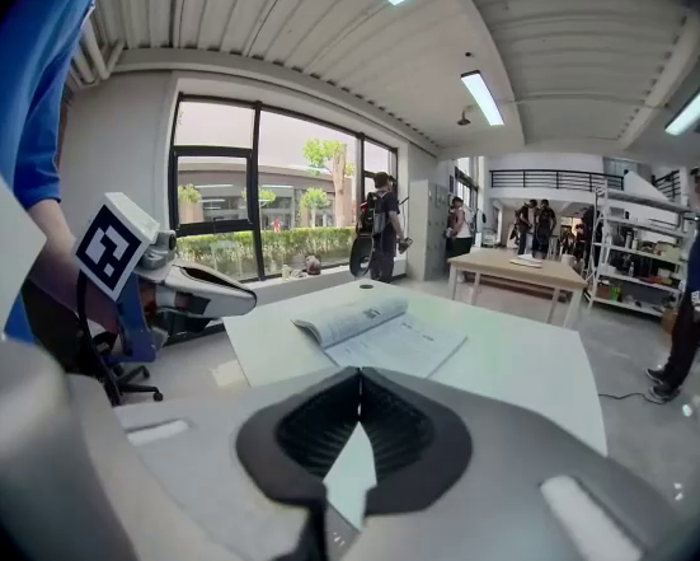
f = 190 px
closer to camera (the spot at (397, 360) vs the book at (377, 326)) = The spot at (397, 360).
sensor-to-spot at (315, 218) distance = 2.76m.
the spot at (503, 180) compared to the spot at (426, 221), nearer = The spot at (426, 221).
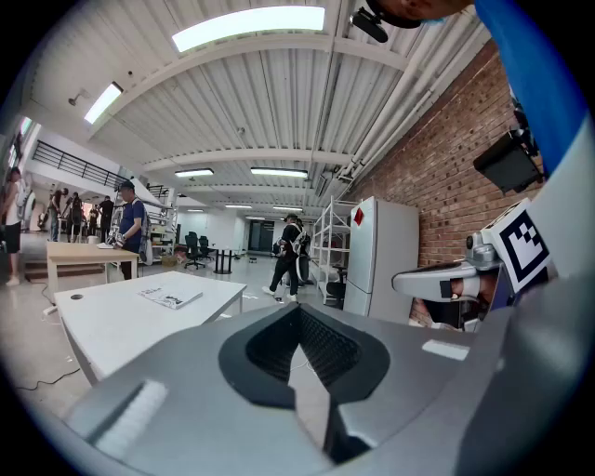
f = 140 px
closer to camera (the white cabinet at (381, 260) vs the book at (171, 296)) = The book.
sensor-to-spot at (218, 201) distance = 4.68m.
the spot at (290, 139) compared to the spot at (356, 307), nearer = The spot at (356, 307).
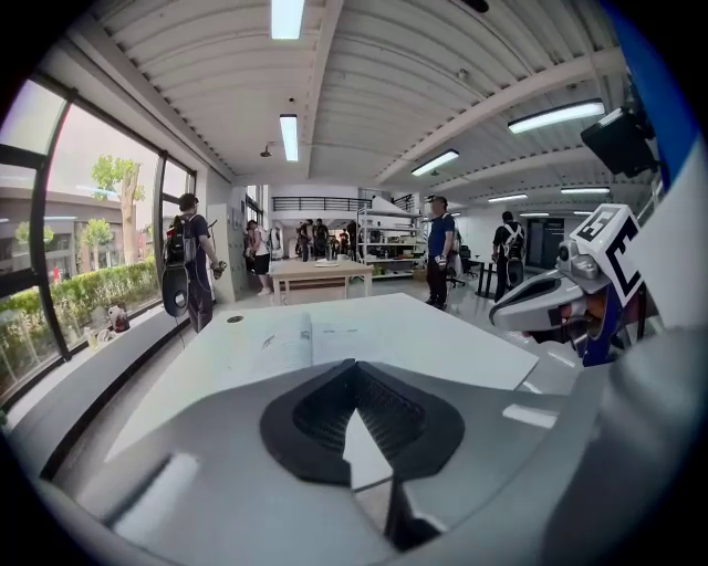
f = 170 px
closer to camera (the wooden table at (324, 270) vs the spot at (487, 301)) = The wooden table at (324, 270).
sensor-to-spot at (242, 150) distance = 2.35m.
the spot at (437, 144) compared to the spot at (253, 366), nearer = The spot at (253, 366).
